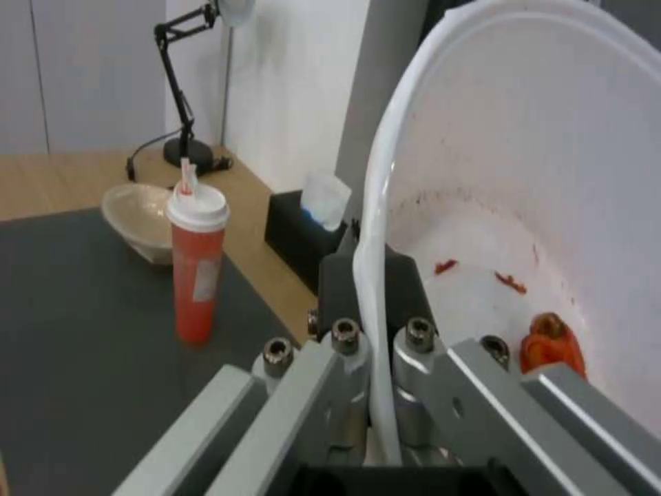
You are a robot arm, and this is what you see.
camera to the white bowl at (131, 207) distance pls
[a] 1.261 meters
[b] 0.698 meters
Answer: [b]
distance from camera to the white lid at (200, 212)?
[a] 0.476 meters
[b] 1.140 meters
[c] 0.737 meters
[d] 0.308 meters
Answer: [a]
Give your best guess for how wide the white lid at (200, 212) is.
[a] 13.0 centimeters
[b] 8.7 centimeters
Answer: [b]
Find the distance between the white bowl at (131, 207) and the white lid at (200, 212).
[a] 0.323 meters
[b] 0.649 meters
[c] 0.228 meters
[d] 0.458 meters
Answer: [a]
